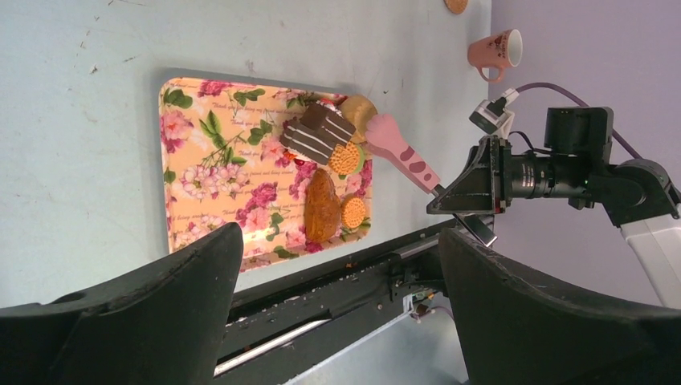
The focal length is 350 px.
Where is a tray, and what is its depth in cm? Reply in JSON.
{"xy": [233, 180], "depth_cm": 39.3}
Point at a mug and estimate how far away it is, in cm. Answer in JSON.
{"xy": [495, 52], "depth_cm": 66.6}
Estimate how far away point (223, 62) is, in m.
0.38
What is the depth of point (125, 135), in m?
0.32
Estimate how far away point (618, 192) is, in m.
0.40
